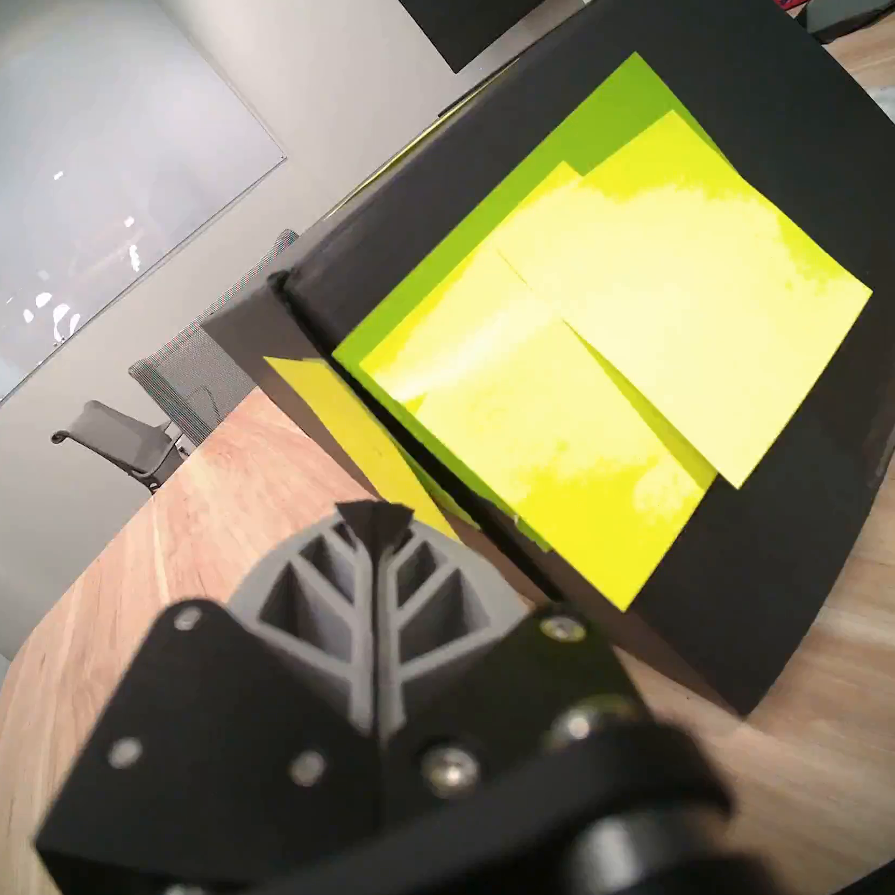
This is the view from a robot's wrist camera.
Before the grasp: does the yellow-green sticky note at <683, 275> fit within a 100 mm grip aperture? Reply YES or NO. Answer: YES
